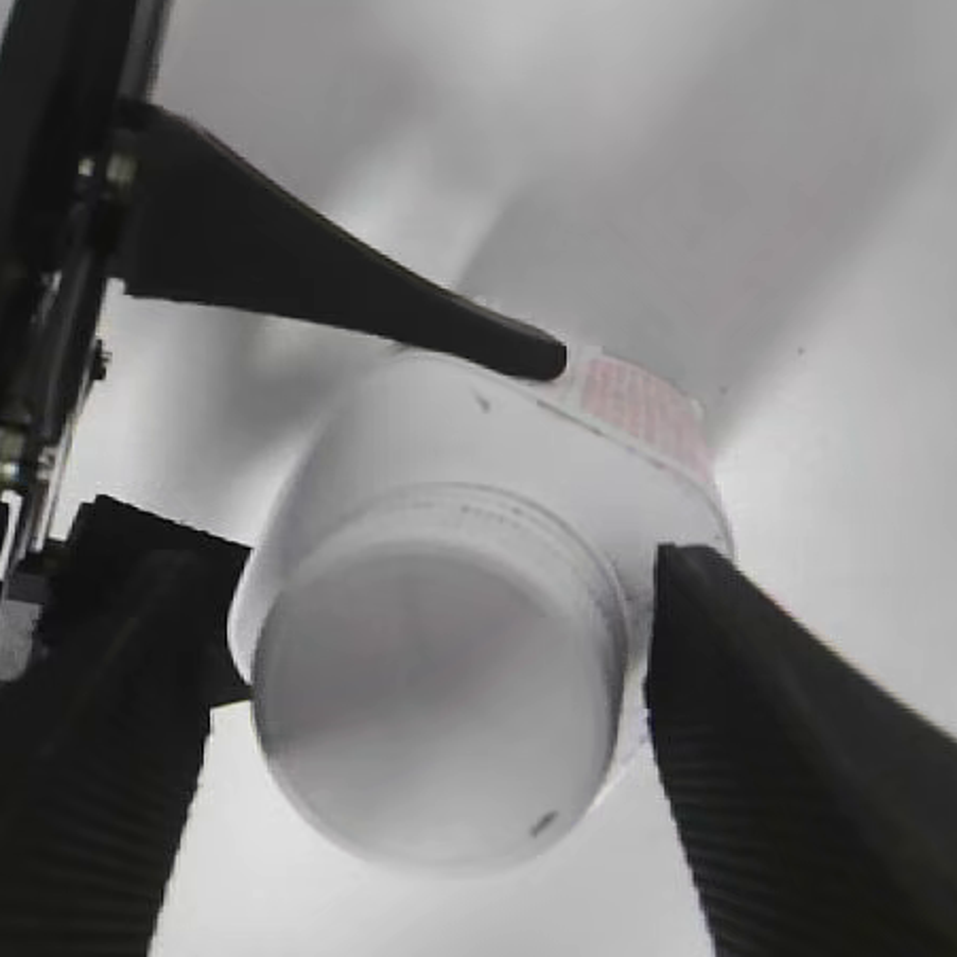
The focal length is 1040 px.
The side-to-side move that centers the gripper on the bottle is 1 mm right.
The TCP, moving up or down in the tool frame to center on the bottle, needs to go 10 mm up.
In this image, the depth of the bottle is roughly 105 mm.
